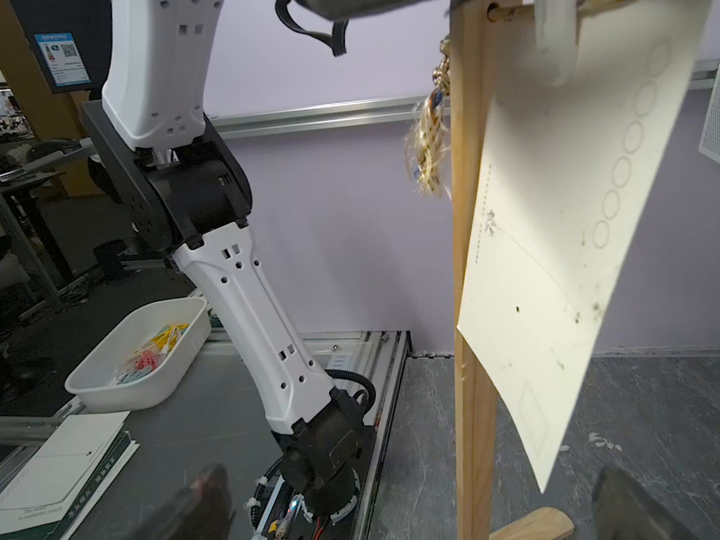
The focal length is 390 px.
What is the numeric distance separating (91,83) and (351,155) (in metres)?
0.414

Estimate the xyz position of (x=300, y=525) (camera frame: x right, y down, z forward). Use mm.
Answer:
(-65, 273, 454)

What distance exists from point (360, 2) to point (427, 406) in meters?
0.561

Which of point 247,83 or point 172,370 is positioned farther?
point 172,370

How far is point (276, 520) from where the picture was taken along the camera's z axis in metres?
0.470

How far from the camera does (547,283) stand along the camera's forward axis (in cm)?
13.2

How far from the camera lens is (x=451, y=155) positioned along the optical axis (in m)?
0.179

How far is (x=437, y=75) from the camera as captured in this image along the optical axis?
18.5 centimetres

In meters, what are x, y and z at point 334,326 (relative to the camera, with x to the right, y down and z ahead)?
(-0.044, 0.103, 0.768)

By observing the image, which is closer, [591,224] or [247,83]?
[591,224]

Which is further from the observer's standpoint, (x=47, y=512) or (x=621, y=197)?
(x=47, y=512)

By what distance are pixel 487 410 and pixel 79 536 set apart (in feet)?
1.798

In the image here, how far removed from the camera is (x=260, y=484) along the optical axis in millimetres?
511

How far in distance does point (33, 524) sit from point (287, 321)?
0.430m

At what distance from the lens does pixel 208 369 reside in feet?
2.476

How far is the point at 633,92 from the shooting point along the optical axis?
3.55 inches

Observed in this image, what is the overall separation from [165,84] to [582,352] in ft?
0.987

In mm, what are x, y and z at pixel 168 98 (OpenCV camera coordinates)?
(-134, -114, 295)

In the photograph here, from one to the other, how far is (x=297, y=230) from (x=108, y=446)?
0.404m

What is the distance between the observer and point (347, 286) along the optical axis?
0.720 meters

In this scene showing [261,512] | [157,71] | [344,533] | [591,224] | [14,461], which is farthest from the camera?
[14,461]

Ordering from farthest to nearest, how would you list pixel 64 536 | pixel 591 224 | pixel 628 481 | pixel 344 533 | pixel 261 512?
pixel 64 536 > pixel 261 512 > pixel 344 533 > pixel 591 224 > pixel 628 481

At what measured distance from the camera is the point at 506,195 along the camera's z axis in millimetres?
156
